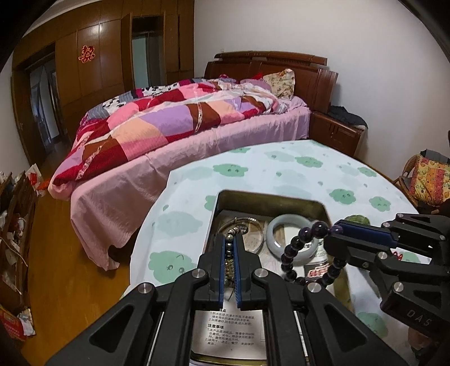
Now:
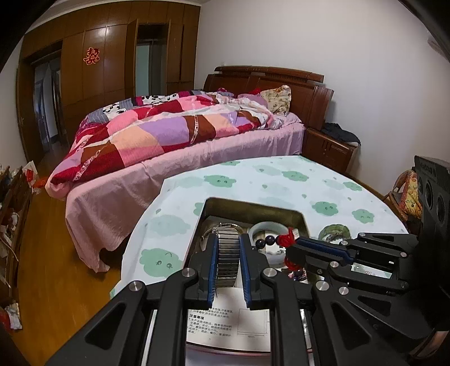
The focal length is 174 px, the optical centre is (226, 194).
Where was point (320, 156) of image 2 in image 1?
[327, 140]
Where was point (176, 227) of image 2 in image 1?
[187, 225]
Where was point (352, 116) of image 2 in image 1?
[357, 99]
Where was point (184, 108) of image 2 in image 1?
[186, 96]
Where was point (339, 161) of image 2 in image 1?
[346, 144]
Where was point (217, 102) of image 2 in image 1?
[219, 88]
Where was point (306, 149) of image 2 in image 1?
[313, 133]
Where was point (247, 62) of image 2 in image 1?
[248, 47]
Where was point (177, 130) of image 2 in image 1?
[180, 119]
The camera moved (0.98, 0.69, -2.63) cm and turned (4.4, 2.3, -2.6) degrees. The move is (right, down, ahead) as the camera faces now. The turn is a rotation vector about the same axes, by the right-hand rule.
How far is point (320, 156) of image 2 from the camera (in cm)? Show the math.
Same point in image 1: (327, 140)
Lens distortion: too large to triangulate
Depth by eye ≈ 145.2 cm
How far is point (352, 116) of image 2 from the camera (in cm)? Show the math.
Same point in image 1: (357, 99)
Lens distortion: too large to triangulate
Depth by eye ≈ 132.2 cm
